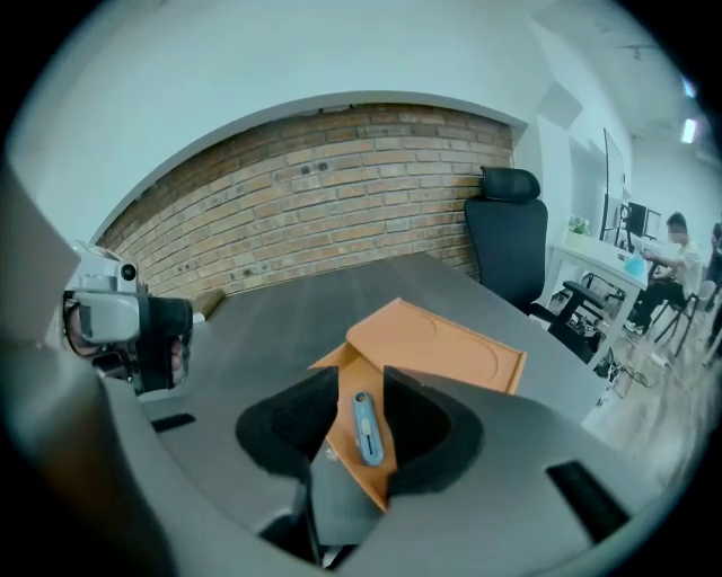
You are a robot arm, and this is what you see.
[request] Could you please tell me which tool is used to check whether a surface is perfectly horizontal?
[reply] A spirit level
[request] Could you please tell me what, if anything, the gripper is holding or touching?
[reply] The gripper's jaws are around an orange box, but it is not clear whether they are touching it.
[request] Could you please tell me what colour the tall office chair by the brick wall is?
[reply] The tall office chair is black.
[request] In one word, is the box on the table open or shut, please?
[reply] Open
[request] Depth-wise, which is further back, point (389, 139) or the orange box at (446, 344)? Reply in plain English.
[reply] Point (389, 139).
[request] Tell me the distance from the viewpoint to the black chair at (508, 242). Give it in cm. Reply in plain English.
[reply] About 61.7cm from the camera.
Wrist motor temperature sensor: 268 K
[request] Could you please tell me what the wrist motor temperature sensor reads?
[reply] 268 K
